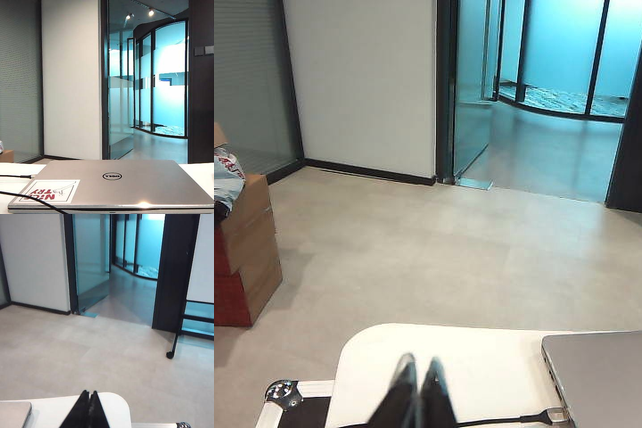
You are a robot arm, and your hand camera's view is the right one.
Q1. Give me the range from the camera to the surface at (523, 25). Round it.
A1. About 2.7 metres.

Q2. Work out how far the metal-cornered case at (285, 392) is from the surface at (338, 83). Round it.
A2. About 2.3 metres.

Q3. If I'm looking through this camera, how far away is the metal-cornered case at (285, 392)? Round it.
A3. About 0.6 metres.

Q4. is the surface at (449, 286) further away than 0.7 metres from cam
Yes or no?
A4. Yes.

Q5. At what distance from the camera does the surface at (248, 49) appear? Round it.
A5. About 2.4 metres.

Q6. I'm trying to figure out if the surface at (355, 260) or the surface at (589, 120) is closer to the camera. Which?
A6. The surface at (355, 260).

